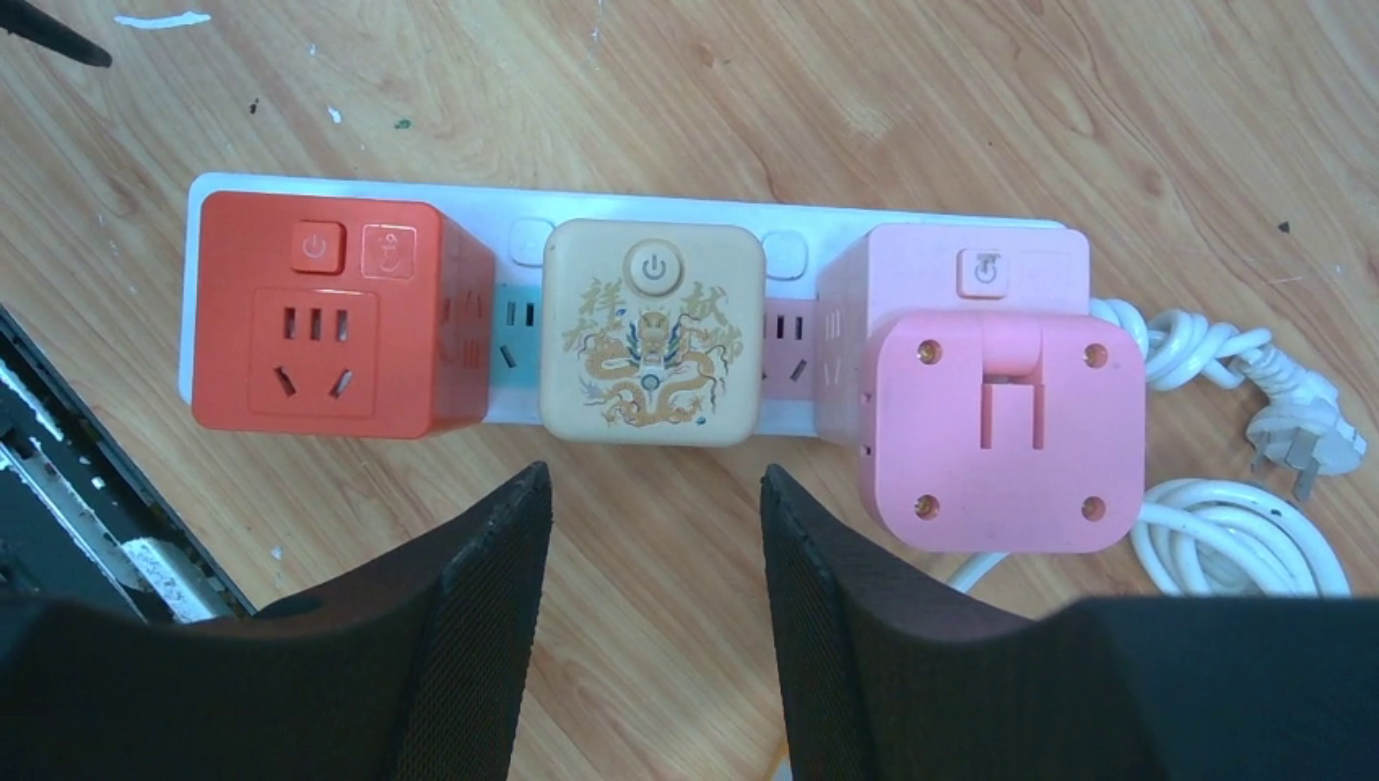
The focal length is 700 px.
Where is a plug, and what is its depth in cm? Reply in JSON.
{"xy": [1305, 438], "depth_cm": 25.2}
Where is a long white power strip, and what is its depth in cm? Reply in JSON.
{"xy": [509, 218], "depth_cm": 23.1}
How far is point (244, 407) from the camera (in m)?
0.170
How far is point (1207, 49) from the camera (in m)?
0.276
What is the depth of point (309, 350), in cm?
17.0
